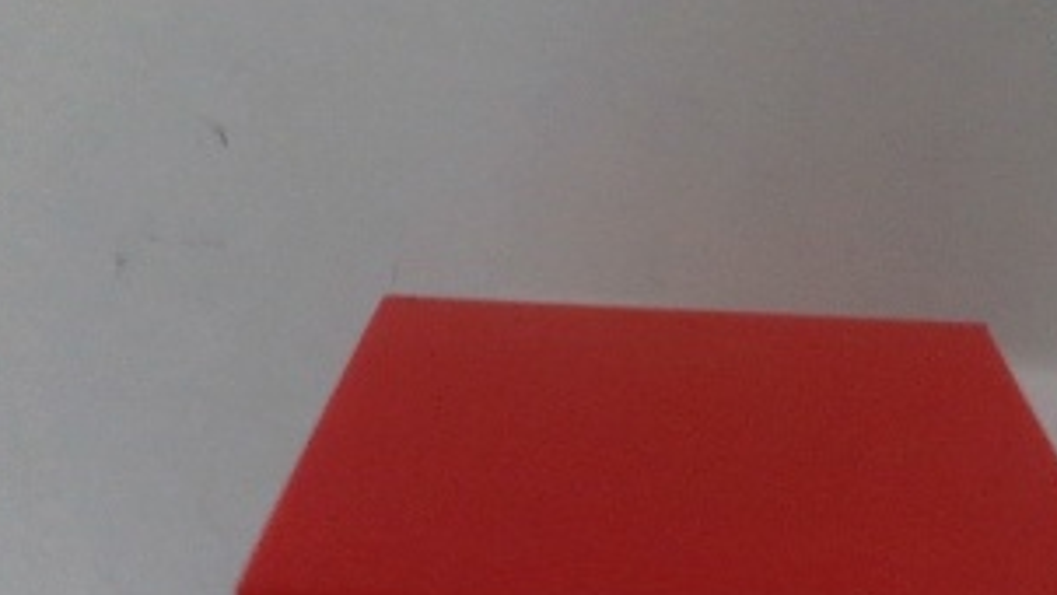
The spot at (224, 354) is 0.0 inches above the work surface.
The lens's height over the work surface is 6.8 inches.
